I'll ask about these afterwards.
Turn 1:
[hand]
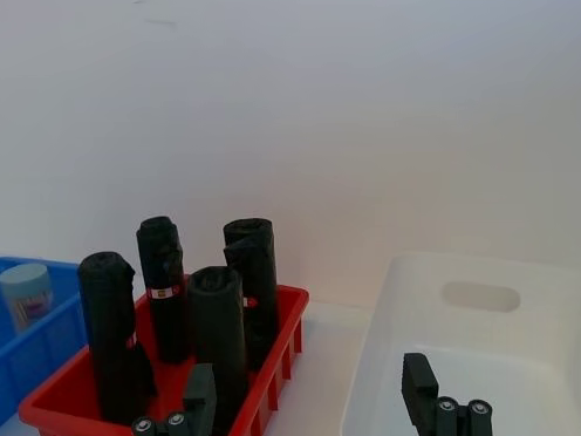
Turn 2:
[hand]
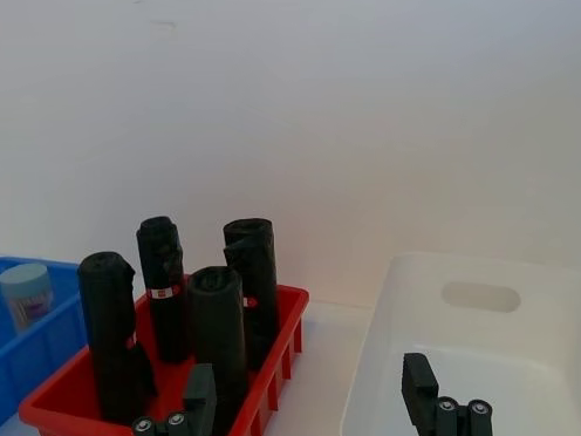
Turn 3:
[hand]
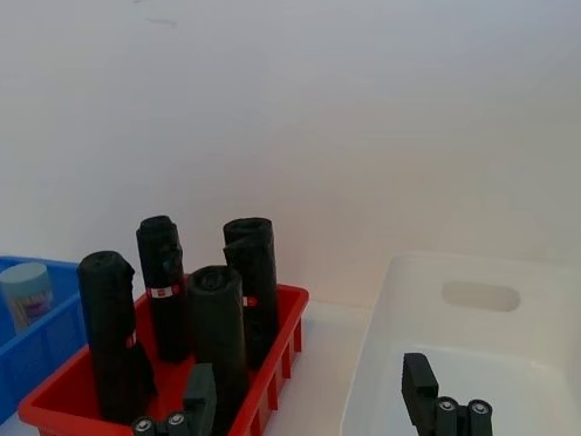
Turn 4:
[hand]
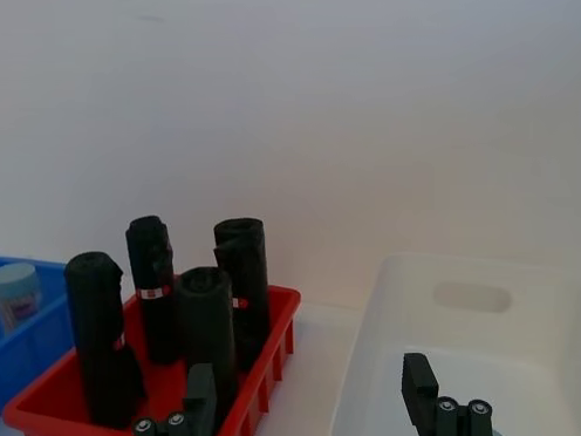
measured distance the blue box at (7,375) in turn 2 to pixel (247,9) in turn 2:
44 centimeters
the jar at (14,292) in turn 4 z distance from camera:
51 centimeters
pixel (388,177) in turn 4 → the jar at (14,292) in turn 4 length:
44 centimeters
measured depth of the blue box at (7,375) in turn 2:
42 centimeters
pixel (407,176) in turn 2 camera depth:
53 centimeters
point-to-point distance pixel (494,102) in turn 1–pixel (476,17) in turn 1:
9 centimeters
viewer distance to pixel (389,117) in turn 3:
51 centimeters
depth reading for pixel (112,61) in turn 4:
58 centimeters
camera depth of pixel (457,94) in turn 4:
48 centimeters
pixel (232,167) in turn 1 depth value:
59 centimeters
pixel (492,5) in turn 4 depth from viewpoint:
44 centimeters
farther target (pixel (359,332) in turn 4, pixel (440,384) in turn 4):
Pixel (440,384) in turn 4
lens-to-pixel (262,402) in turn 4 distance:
42 centimeters
